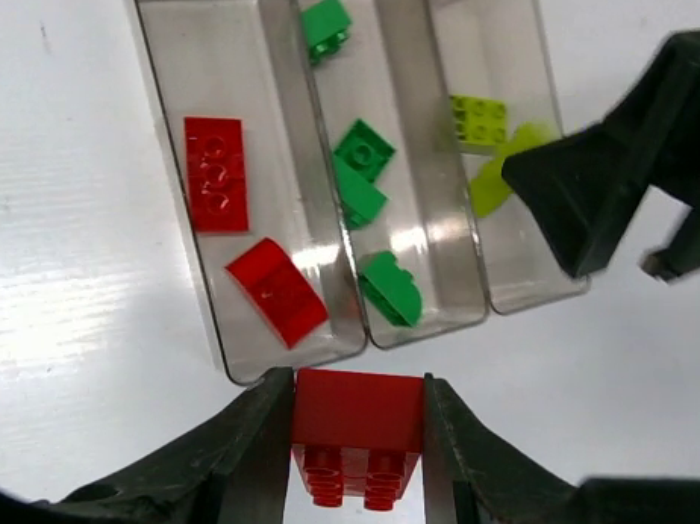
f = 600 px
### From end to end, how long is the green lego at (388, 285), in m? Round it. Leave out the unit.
0.05

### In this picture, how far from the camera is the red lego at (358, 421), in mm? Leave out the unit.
139

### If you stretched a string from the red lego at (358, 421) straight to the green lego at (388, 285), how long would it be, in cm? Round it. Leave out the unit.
22

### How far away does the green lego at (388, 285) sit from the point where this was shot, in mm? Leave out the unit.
357

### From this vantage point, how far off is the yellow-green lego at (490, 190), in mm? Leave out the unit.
399

